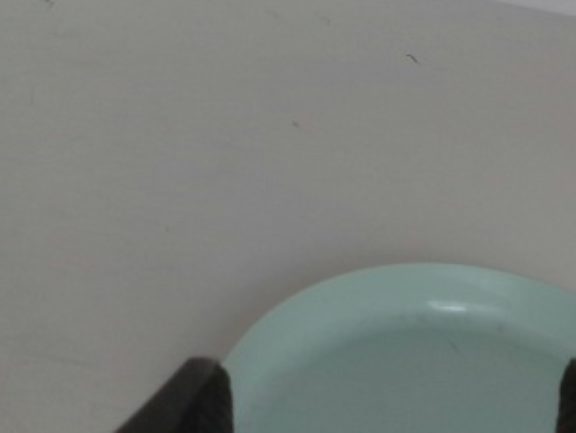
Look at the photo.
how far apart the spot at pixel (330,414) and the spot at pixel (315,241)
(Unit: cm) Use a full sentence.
The Euclidean distance from the spot at pixel (330,414) to the spot at pixel (315,241) measures 9.5 cm.

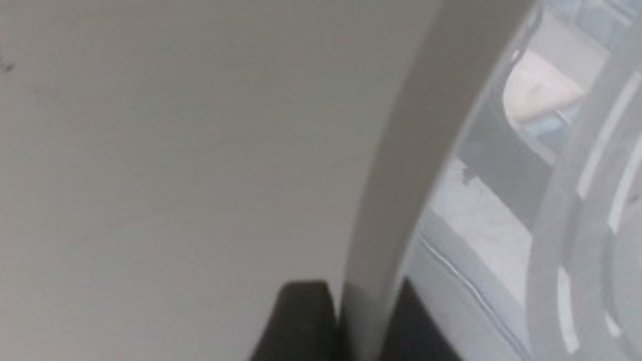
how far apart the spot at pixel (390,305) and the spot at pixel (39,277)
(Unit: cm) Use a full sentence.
The Euclidean distance from the spot at pixel (390,305) to the spot at pixel (39,277) measures 9.7 cm.

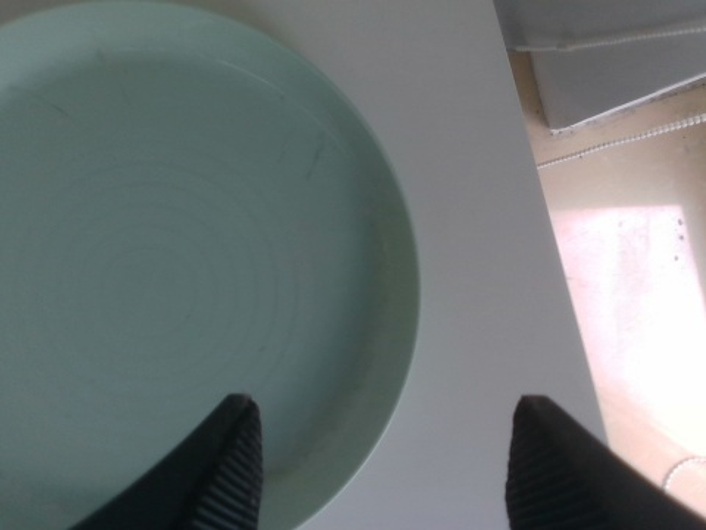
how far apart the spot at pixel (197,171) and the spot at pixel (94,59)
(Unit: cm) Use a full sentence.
The Euclidean distance from the spot at pixel (197,171) to the spot at pixel (94,59) measures 4.8 cm.

